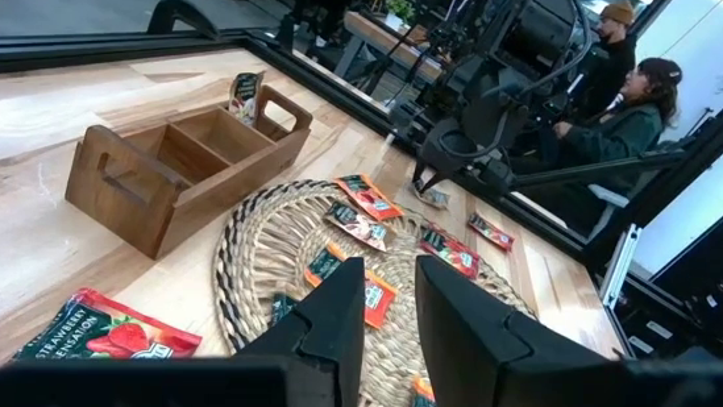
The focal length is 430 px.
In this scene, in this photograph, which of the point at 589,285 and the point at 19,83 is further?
the point at 589,285

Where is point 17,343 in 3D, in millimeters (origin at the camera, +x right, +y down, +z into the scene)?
(-169, 69, 206)

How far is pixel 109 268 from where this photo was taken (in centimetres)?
26.4

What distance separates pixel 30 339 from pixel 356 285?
0.695ft

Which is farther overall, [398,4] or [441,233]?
[398,4]

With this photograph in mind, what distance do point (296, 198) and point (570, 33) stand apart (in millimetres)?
341

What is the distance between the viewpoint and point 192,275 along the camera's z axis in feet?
0.960

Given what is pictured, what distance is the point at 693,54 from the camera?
3.330 meters

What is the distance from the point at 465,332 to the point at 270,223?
0.322 metres

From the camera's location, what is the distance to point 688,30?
3317 millimetres

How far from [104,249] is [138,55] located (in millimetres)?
330

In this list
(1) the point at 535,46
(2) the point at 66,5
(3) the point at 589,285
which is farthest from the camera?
(2) the point at 66,5

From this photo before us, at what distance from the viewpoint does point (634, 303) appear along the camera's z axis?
2.521ft

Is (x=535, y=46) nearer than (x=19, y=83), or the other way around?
(x=19, y=83)

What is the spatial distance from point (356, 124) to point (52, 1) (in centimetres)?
264.9

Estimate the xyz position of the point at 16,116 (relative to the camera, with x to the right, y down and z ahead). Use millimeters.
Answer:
(-270, -68, 326)

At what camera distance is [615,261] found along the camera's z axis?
0.715 meters

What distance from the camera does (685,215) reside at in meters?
3.065

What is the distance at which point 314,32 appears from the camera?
3.503 meters

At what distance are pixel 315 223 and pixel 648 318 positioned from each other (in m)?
0.697

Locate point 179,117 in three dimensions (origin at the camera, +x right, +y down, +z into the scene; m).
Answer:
(-0.154, -0.072, 0.357)

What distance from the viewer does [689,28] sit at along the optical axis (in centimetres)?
331.1

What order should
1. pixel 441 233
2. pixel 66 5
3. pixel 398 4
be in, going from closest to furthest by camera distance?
1. pixel 441 233
2. pixel 398 4
3. pixel 66 5
